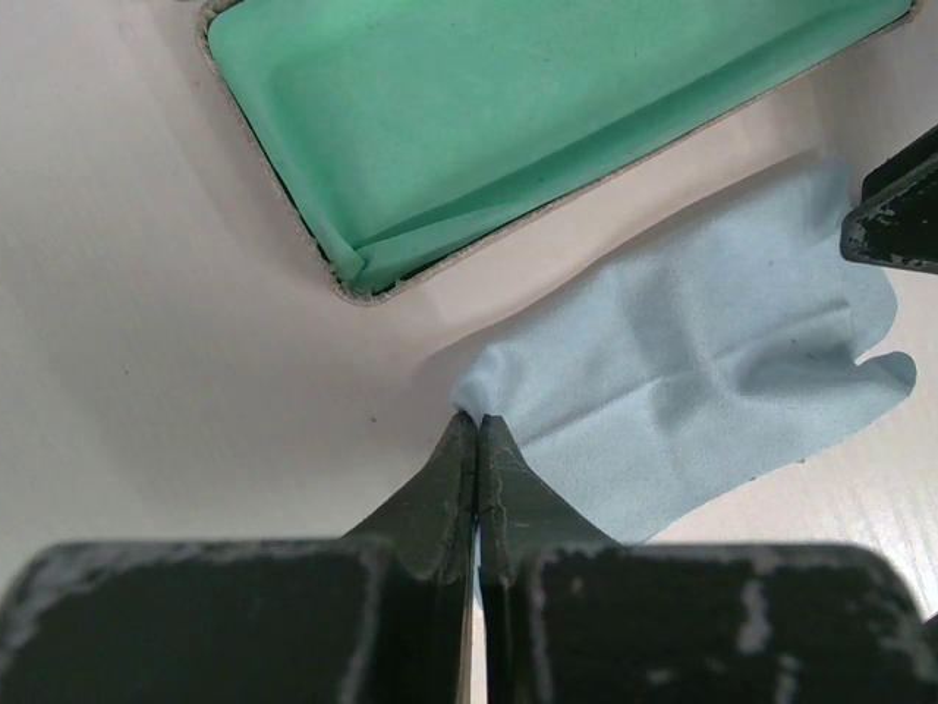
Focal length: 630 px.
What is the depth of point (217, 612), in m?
0.031
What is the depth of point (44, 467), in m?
0.134
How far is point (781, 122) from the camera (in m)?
0.167
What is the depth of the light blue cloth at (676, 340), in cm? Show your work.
Actual size ≈ 7.0 cm
Edge pixels: (629, 246), (747, 480)
Size in the image = √((747 - 629)² + (480 - 246)²) = 262 px
Depth = focal length · actual size / size in the image = 630 · 7.0 / 262 = 16.8 cm
